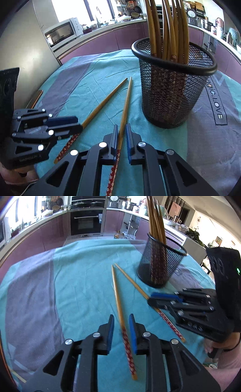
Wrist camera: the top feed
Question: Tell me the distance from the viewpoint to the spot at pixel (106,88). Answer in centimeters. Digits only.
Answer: 19.3

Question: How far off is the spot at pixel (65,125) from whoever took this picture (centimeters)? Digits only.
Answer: 10.3

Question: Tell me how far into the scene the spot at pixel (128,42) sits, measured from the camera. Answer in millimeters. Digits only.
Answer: 1191

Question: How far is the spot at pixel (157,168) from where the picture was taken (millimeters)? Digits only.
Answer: 47

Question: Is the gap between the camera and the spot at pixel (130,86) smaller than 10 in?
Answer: yes

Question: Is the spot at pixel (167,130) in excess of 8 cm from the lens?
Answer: yes

